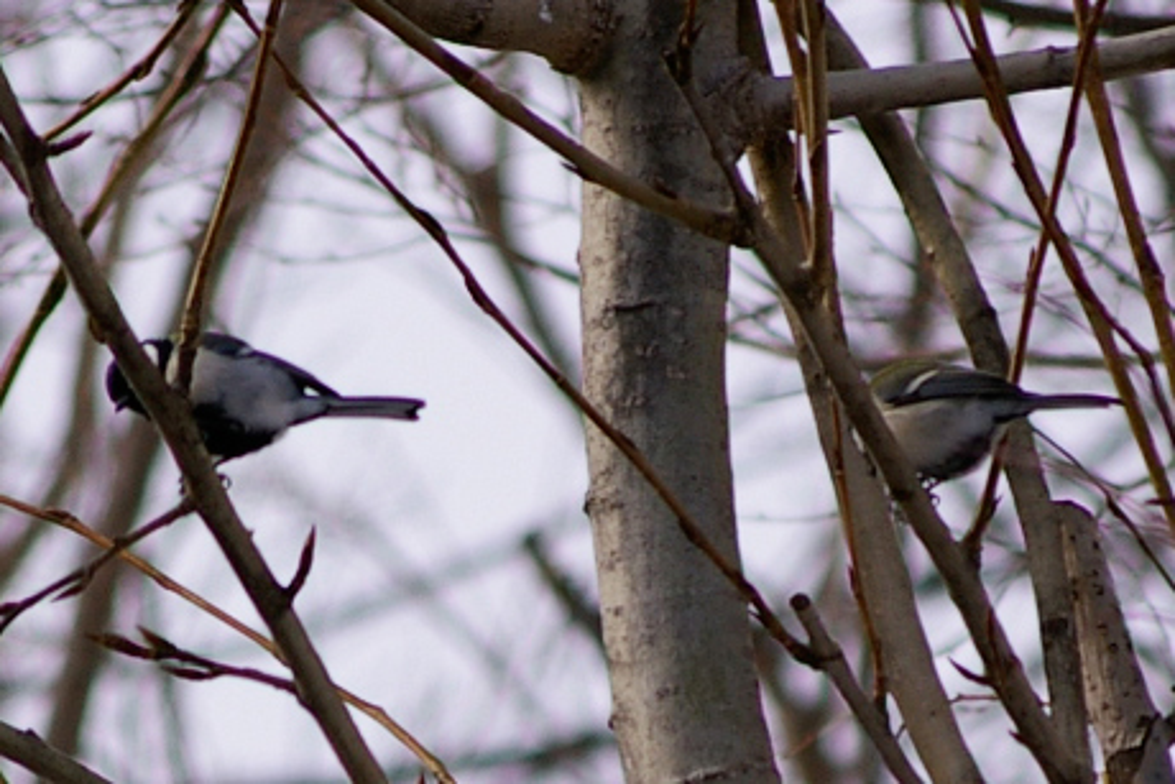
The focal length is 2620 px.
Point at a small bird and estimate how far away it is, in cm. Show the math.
Position in the image: (249, 394)
Edge pixels: (108, 376), (415, 417)
Span in the image = √((415 − 108)² + (417 − 376)²) = 310 px
True span ≈ 13.3 cm
Depth = focal length × true span ÷ span in the image = 2620 × 13.3 ÷ 310 = 112.4 cm
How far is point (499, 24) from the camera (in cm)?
71.3
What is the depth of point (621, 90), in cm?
72.9
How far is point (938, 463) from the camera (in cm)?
122.6
